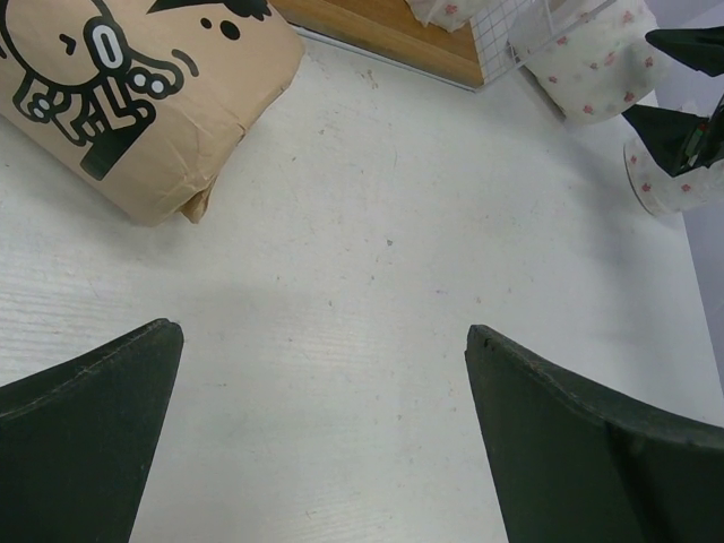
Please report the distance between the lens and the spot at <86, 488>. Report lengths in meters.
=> 0.093 m
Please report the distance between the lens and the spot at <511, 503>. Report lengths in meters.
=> 0.112 m
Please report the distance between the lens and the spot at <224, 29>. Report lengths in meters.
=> 0.172 m
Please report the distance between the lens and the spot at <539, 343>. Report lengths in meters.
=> 0.420 m
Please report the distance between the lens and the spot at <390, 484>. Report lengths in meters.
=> 0.289 m
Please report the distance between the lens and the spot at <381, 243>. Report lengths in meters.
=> 0.333 m
